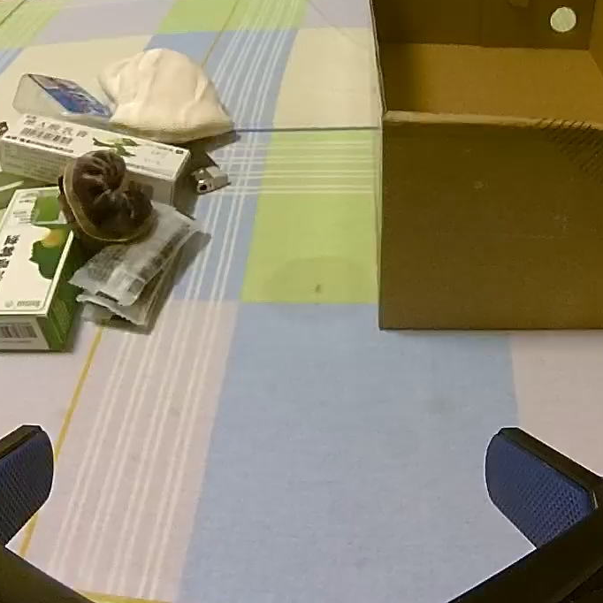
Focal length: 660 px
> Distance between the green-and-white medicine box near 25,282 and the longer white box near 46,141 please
115 mm
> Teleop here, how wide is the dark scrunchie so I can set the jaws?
59 mm
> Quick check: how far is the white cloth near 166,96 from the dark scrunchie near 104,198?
141 mm
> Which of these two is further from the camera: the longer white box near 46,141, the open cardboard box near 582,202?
the longer white box
